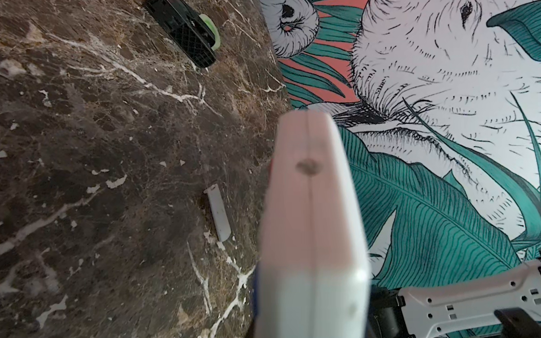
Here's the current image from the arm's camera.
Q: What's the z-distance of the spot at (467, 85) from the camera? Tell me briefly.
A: The depth of the spot at (467, 85) is 0.683 metres.
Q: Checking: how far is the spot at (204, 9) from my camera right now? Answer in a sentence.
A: Seen from the camera, the spot at (204, 9) lies at a depth of 0.507 metres.
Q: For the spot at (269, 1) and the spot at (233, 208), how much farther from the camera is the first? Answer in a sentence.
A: Seen from the camera, the spot at (269, 1) lies further off than the spot at (233, 208) by about 0.440 metres.
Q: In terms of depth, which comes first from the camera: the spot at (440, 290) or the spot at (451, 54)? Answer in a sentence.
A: Comparing the spot at (440, 290) with the spot at (451, 54), the nearer to the camera is the spot at (440, 290).
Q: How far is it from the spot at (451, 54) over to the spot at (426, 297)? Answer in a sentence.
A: Taking depth into account, the spot at (451, 54) and the spot at (426, 297) are 0.539 metres apart.
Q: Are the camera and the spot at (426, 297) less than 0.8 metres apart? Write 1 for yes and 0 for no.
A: 1
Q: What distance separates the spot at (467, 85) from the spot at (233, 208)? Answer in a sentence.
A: Taking depth into account, the spot at (467, 85) and the spot at (233, 208) are 0.624 metres apart.
